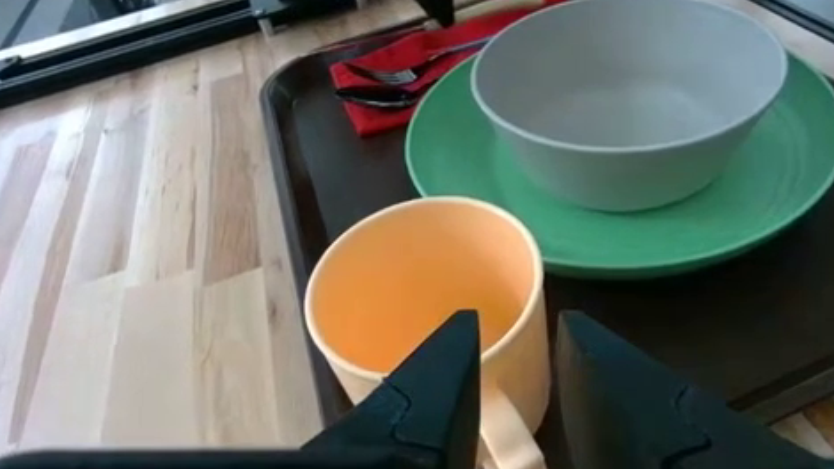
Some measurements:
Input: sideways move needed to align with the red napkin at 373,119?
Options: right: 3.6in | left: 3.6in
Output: left: 3.6in
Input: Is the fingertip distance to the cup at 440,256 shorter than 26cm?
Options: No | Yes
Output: Yes
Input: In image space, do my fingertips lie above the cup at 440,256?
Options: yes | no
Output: no
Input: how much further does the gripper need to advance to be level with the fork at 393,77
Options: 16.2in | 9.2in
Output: 16.2in
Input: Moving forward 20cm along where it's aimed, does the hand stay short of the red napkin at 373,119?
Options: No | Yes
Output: Yes
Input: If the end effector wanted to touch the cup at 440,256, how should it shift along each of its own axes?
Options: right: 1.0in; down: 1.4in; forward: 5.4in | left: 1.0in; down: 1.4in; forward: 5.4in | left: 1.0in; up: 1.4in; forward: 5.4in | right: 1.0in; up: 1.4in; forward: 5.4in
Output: left: 1.0in; down: 1.4in; forward: 5.4in
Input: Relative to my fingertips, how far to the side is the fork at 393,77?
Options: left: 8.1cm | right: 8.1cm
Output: left: 8.1cm
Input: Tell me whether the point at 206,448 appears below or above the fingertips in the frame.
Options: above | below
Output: below
